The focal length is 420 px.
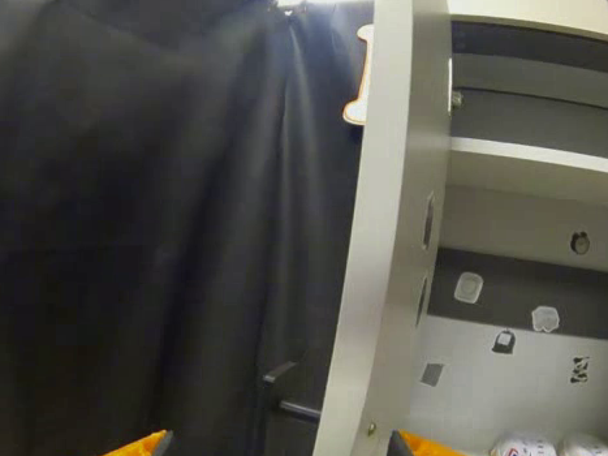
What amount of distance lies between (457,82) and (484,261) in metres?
0.332

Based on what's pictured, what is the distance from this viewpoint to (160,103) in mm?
741

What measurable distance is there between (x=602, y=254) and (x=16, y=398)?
97.2 cm

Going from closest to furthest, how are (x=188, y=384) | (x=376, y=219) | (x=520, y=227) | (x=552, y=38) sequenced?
(x=376, y=219) < (x=552, y=38) < (x=520, y=227) < (x=188, y=384)

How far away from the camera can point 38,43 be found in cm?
47.3

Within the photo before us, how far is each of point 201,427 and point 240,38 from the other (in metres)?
1.087

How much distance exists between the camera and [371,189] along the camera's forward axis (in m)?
0.137

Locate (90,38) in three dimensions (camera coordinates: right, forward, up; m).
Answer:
(-0.347, 0.560, 0.366)

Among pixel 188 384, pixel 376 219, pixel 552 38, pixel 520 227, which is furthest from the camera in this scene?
pixel 188 384

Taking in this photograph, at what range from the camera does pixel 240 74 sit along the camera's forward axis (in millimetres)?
965

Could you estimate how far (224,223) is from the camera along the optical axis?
953mm

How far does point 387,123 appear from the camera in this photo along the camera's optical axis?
0.136 m

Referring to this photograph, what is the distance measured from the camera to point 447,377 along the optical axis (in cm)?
63.6

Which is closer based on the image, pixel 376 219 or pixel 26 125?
pixel 376 219

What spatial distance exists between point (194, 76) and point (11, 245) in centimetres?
54.6

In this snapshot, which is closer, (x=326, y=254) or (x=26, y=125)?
(x=26, y=125)

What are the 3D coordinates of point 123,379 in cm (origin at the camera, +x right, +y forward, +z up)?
(-35.3, 70.7, -33.3)

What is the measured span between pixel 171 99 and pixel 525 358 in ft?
2.768

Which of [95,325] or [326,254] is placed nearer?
[95,325]

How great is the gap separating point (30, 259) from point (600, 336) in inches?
35.92

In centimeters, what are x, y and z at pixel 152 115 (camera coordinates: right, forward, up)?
(-28.3, 72.9, 24.7)

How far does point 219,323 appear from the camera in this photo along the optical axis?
914mm

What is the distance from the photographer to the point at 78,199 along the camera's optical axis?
60.2 cm
